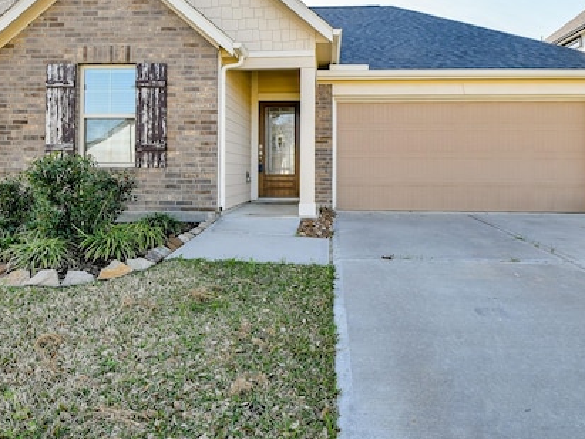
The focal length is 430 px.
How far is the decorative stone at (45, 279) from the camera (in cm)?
405.9
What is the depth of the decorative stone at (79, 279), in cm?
411.3
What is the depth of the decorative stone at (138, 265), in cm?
451.0
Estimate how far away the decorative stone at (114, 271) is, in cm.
430.1
